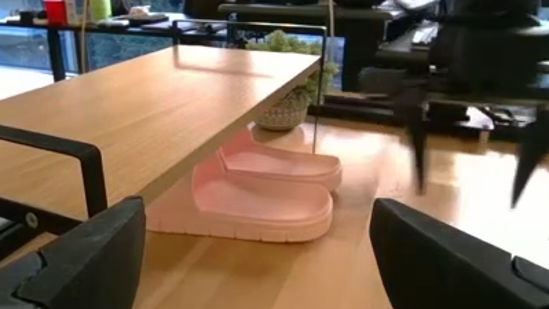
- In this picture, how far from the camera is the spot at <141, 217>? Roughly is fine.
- 10 cm
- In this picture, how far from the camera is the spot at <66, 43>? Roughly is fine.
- 292 cm
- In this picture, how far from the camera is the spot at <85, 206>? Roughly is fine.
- 19 cm
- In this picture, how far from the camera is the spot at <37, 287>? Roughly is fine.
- 6 cm
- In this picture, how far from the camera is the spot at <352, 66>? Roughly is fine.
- 112 cm
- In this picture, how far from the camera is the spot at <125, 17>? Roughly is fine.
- 250 cm
